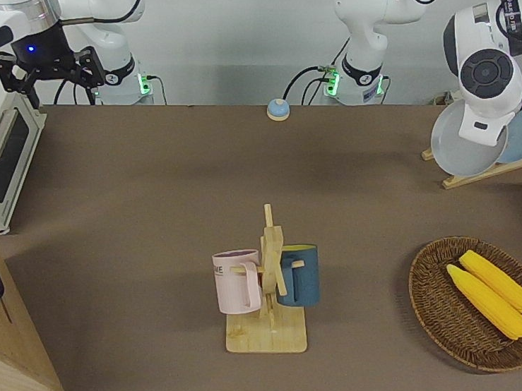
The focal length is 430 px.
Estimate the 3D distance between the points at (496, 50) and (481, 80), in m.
0.046
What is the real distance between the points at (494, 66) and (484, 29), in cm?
7.4
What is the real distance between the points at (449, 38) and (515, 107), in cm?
16.4
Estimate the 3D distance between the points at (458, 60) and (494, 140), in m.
0.172
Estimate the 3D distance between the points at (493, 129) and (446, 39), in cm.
18.3
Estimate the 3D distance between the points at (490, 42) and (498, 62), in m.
0.040
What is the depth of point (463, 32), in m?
0.689
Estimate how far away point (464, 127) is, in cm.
79.5
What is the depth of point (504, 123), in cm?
75.6
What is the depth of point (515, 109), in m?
0.742
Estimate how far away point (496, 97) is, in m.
0.651
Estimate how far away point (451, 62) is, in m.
0.718
